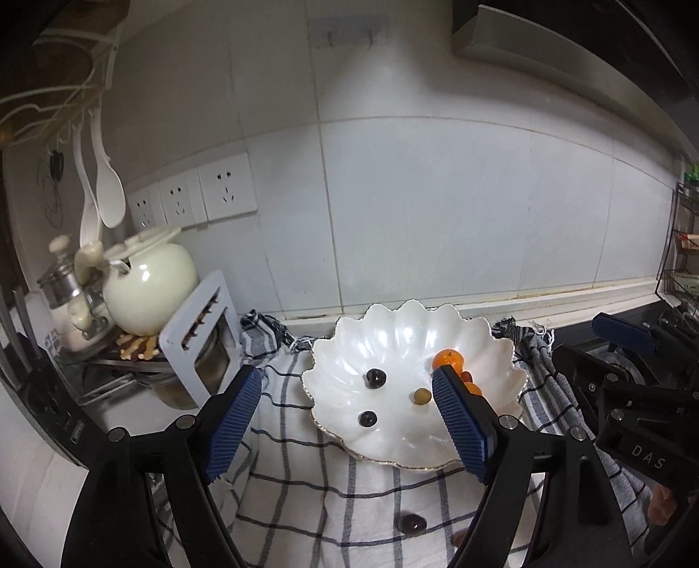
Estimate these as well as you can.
Operator: Which sits closer to the camera, point (425, 299) or point (510, 124), in this frame?
Robot: point (510, 124)
Operator: Less than 20in between the lens and point (256, 486)? Write 1 for yes and 0 for no.
Robot: 1
Operator: What's the 3D distance point (279, 366) to point (164, 330) in inches? Number only.
Robot: 8.3
Operator: Which of point (164, 330) or point (279, 366) is the shorter distance from the camera?
Robot: point (164, 330)
Operator: For this image, determine the depth of point (428, 226). Use inches. Number only.
Robot: 15.3
Operator: i need the depth for point (286, 339)
Use inches. Number only.
Robot: 17.7
Operator: How far is point (428, 226) to point (510, 124) in inches? Number only.
Robot: 8.8
